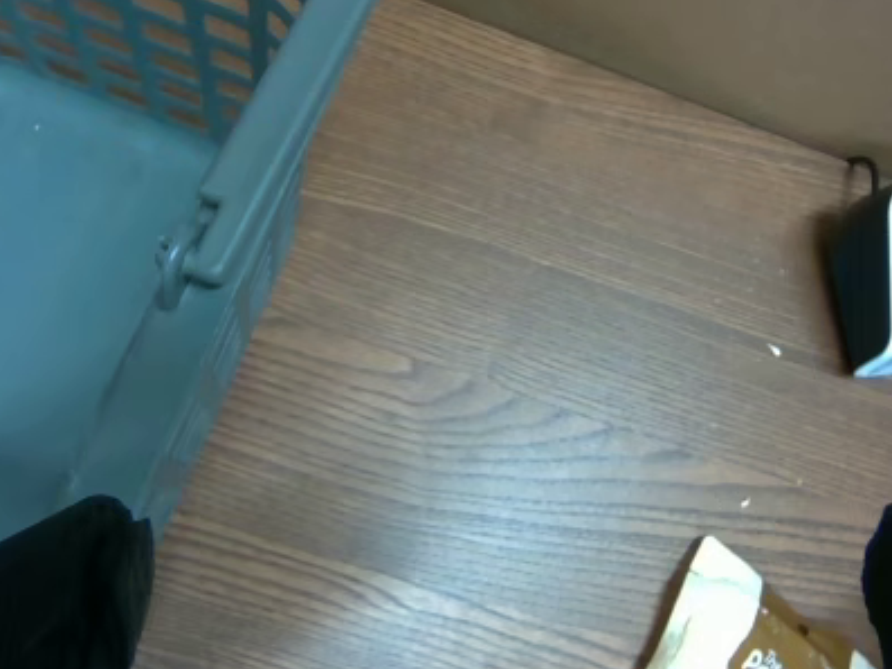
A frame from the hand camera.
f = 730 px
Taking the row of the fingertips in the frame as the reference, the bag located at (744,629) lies below it.
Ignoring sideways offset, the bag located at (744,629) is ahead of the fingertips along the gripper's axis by 9in.
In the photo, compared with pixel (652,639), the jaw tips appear higher.
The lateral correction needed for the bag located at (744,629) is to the right.
